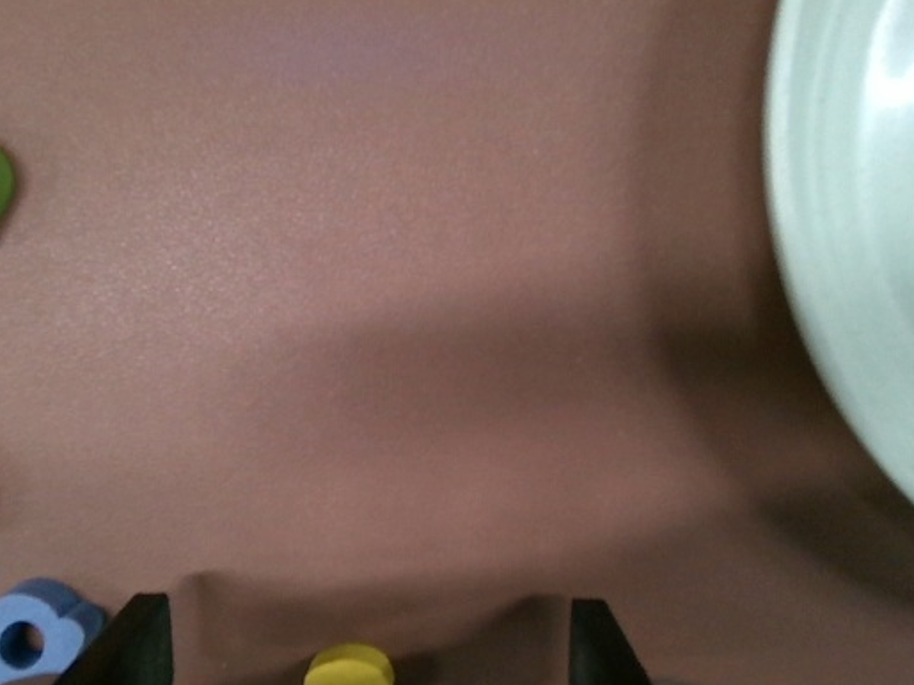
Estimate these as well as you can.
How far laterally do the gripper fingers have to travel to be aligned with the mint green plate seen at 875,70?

Right: 0.10 m.

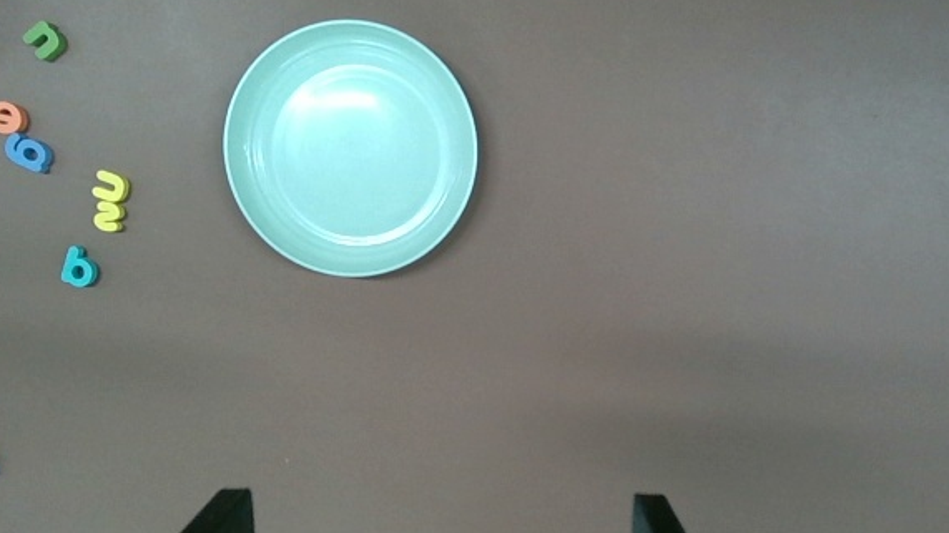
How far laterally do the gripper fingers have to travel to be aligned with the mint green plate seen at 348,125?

Left: 0.10 m.

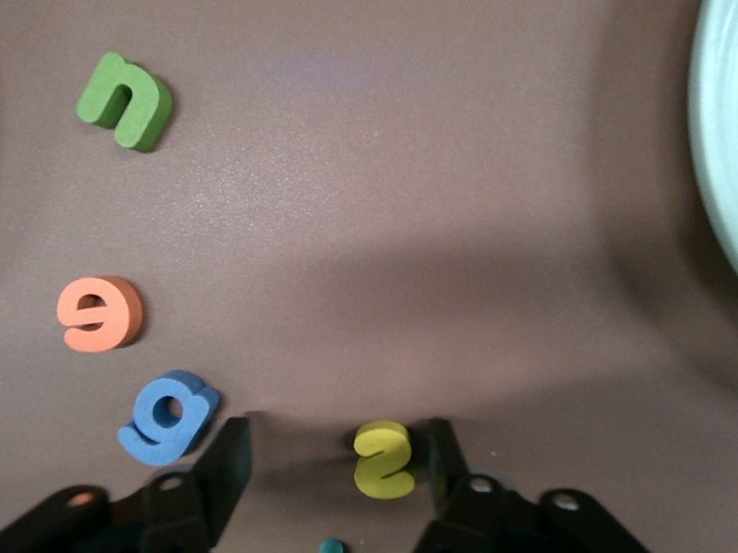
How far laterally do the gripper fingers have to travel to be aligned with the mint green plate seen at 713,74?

Right: 0.10 m.

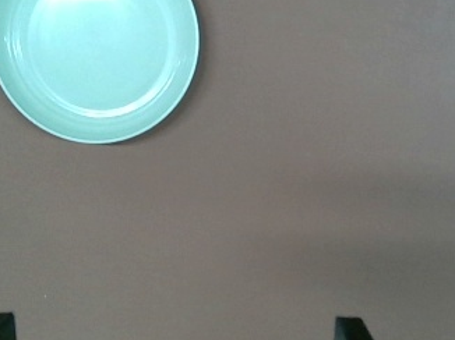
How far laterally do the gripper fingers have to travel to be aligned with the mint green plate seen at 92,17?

Left: 0.10 m.

